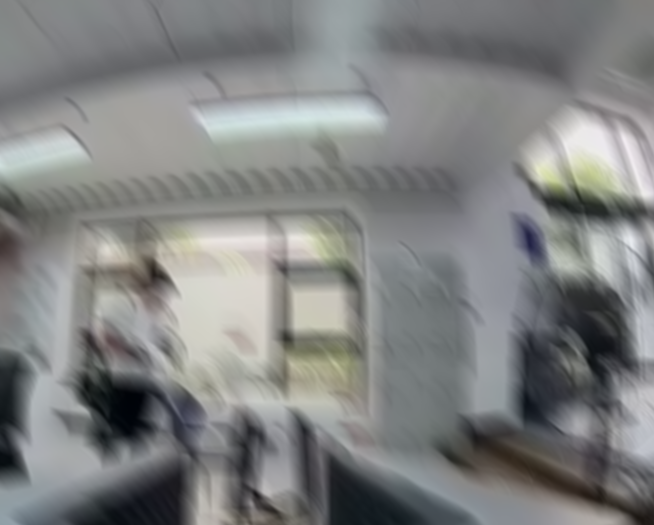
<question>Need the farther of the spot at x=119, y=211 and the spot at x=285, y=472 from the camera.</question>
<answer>spot at x=119, y=211</answer>
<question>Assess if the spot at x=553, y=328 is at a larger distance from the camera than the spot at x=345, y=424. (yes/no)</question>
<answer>Yes</answer>
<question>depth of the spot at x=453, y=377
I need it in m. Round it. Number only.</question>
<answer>4.2</answer>
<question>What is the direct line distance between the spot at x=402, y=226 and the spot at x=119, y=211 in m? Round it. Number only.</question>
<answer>4.7</answer>
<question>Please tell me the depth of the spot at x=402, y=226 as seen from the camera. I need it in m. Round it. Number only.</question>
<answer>5.2</answer>
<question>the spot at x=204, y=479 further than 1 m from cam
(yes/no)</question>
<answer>Yes</answer>
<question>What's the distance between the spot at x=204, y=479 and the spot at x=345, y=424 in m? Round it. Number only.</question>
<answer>1.9</answer>
